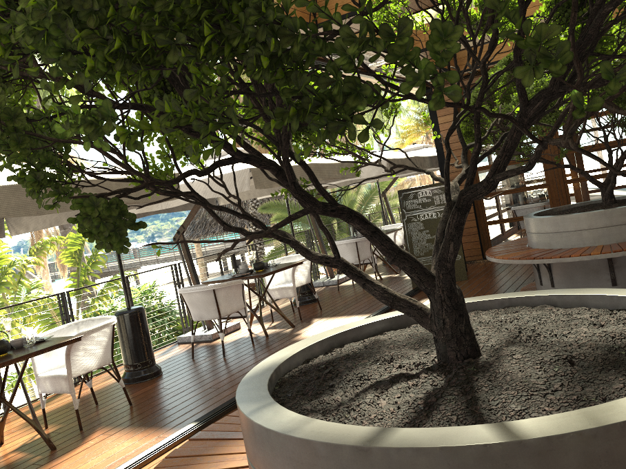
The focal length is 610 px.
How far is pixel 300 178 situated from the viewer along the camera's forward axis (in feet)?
9.42

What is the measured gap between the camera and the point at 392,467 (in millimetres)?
1366

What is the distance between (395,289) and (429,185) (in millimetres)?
1580

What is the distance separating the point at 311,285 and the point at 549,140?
25.8ft

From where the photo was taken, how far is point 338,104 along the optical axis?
0.84 m

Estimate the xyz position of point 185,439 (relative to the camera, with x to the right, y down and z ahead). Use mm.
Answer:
(-867, 1387, 4183)

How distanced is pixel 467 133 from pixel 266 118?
544 centimetres

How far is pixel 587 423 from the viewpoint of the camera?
129 cm

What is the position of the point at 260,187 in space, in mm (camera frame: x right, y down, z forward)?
(-506, -456, 5926)

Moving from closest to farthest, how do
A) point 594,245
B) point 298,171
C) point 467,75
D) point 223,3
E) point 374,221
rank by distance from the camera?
point 223,3
point 594,245
point 298,171
point 467,75
point 374,221

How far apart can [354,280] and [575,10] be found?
1327 mm

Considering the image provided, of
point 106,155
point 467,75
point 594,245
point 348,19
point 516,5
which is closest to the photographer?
point 106,155

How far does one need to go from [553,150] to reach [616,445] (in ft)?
28.7

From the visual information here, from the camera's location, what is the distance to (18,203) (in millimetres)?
3700

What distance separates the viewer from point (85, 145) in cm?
99

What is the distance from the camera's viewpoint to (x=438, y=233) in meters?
2.15

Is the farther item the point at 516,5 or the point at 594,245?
the point at 594,245

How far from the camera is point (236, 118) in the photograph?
2.88 feet

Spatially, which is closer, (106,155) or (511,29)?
(106,155)

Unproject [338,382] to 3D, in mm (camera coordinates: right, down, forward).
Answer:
(85, 485, 2015)

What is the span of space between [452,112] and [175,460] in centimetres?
845

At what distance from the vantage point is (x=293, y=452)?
1548 mm

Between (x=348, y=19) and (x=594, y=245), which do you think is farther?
(x=594, y=245)
